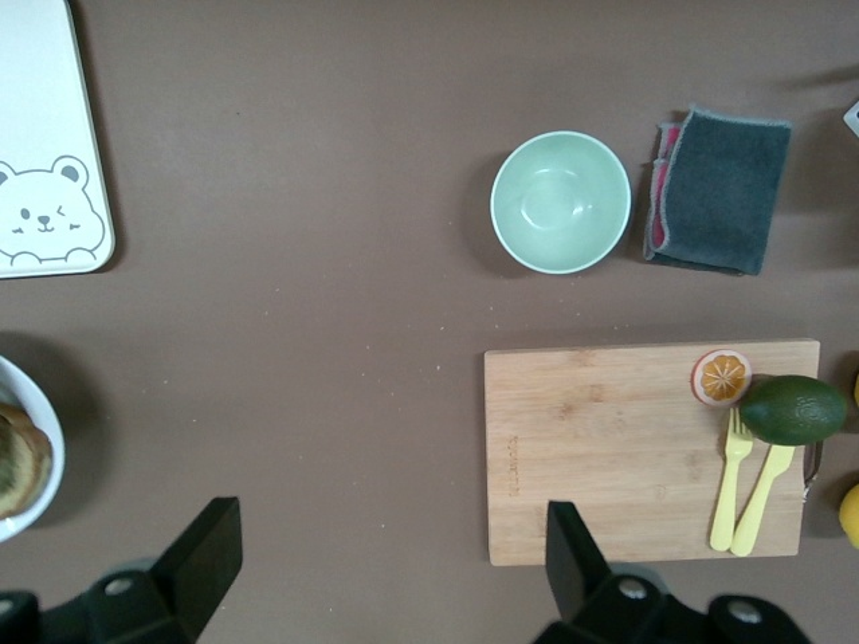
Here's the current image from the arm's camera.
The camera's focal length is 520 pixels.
Query: How much left-right adjustment before the fingers are lined up with the cutting board @ (600, 428) (cm)?
Result: 18.4 to the right
Query: Along the gripper's axis, how far is the cutting board @ (600, 428) ahead of the jaws (cm)? Number only.
Result: 35.1
